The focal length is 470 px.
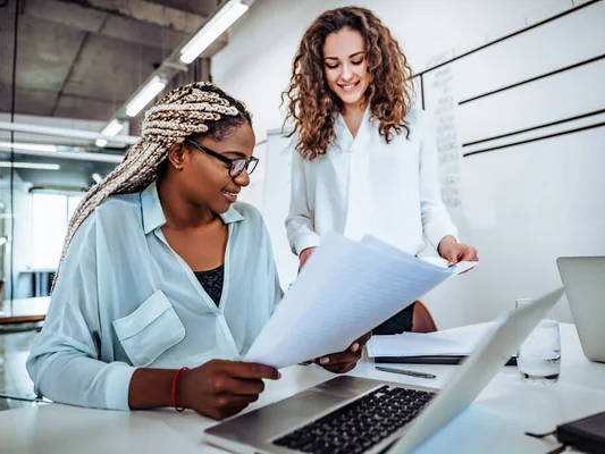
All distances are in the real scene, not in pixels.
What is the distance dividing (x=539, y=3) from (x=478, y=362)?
232 centimetres

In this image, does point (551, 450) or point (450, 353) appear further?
point (450, 353)

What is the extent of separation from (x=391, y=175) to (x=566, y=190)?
101 cm

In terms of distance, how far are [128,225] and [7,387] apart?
3.08 meters

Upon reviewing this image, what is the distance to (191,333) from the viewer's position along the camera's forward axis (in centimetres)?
104

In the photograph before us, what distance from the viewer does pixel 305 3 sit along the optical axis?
399 cm

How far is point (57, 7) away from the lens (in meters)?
4.76

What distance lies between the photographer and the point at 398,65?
5.66 feet

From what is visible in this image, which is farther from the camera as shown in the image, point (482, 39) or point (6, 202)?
point (6, 202)

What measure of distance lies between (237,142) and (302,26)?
10.7 ft

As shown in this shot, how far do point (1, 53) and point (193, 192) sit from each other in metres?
5.63

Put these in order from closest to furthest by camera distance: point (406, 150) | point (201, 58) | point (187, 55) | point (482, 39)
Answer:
1. point (406, 150)
2. point (482, 39)
3. point (187, 55)
4. point (201, 58)

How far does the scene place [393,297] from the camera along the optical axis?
597mm

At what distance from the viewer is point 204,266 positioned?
111 centimetres

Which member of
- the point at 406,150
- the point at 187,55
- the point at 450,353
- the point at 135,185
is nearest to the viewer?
the point at 450,353

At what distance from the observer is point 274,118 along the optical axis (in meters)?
4.35

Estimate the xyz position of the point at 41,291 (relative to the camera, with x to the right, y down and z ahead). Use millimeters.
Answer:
(-3364, 826, 6093)

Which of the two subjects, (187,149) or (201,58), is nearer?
(187,149)

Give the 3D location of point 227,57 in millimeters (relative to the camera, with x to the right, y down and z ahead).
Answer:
(-840, -1902, 5304)

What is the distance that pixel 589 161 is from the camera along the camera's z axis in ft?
6.76

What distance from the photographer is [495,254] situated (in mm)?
2429

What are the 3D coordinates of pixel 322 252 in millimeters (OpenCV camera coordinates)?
(20, 25, 473)

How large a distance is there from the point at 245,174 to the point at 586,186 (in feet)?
5.43
